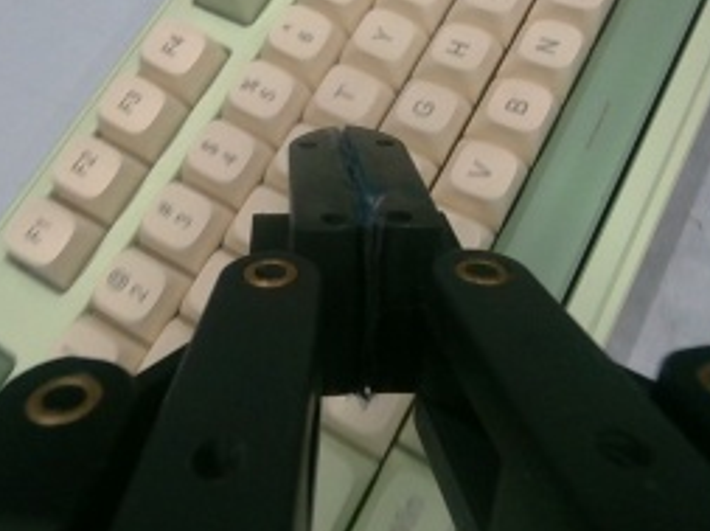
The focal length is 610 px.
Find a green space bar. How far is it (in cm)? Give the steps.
Pixel: (545, 237)
Edge pixels: (572, 94), (641, 127)
Size in the image = √((641 − 572)² + (127 − 94)²) = 76 px
Actual size ≈ 1.7 cm
Distance = focal length × actual size ÷ size in the image = 610 × 1.7 ÷ 76 = 13.6 cm
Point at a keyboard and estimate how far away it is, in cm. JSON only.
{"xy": [500, 21], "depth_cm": 15.3}
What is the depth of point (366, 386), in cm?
9.1
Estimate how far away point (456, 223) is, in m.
0.134
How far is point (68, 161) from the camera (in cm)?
14.7
